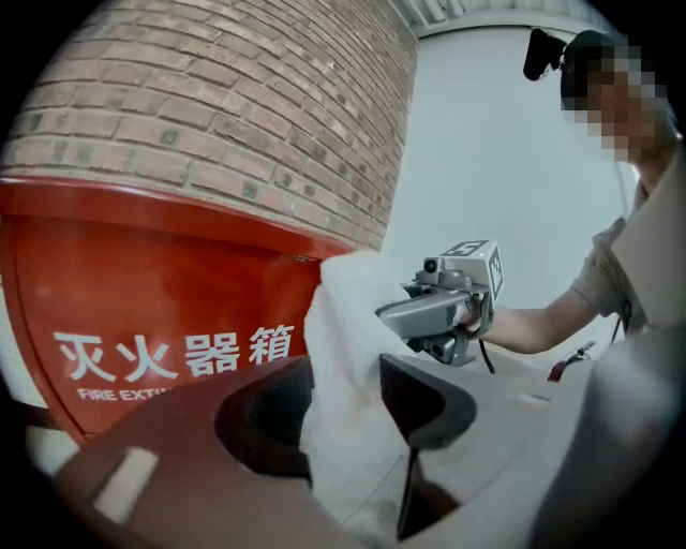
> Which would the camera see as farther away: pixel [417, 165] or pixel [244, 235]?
pixel [417, 165]
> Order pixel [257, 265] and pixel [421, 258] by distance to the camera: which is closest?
pixel [257, 265]
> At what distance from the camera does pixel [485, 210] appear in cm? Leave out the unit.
50.8
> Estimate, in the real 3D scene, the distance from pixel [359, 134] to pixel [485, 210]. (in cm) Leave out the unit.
57.2
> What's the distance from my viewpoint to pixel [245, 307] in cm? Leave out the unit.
12.5
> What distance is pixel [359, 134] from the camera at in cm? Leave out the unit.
47.3
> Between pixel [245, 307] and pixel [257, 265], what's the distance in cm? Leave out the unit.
3.8
